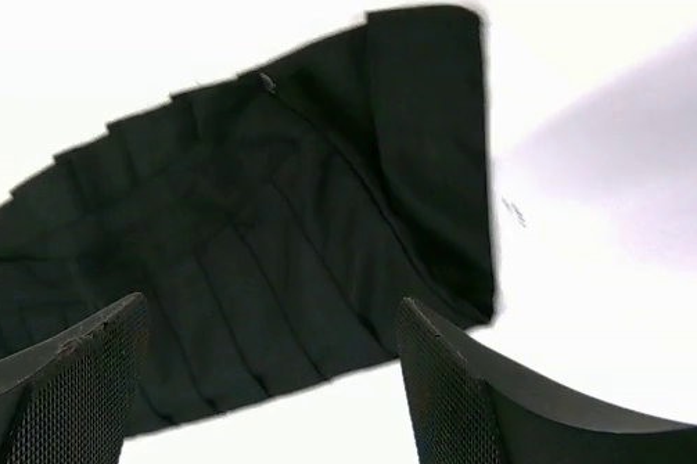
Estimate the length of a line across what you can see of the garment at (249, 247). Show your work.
Actual size ≈ 21.5 cm
Opposite edges: (187, 92), (305, 386)
Apparent size = sqrt((305 - 187)^2 + (386 - 92)^2) = 317 px
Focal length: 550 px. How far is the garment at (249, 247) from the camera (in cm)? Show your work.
Distance from the camera = focal length * actual size / apparent size = 550 * 21.5 / 317 = 37.3 cm
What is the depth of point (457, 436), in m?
0.097
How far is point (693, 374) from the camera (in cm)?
28.3
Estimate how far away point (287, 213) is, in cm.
34.5
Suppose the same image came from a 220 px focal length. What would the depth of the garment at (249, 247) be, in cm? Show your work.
Distance from the camera = focal length * actual size / apparent size = 220 * 21.5 / 317 = 14.9 cm
